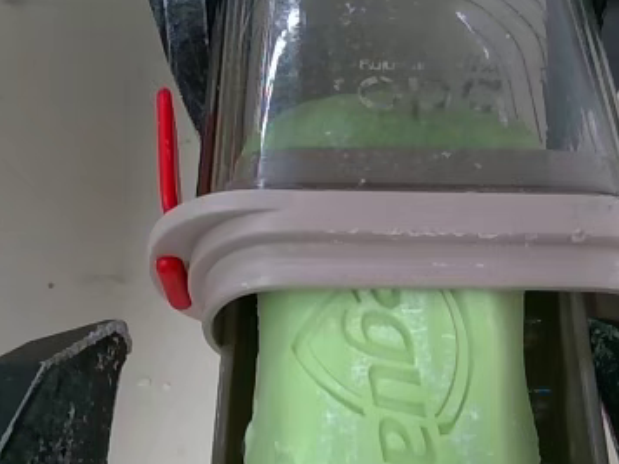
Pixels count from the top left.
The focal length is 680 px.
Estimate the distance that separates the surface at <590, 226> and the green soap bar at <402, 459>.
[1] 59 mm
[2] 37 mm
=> [2]
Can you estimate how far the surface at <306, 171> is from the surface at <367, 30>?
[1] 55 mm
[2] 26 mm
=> [2]
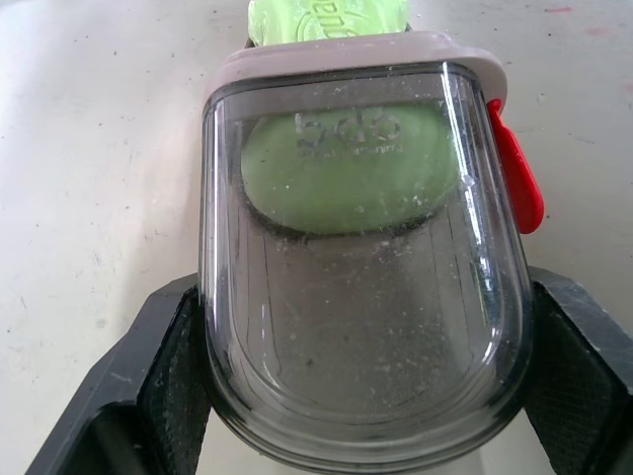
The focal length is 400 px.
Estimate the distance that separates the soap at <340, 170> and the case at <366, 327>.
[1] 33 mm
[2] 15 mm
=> [1]
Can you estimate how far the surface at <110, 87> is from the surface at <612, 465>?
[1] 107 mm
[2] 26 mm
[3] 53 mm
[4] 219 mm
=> [4]
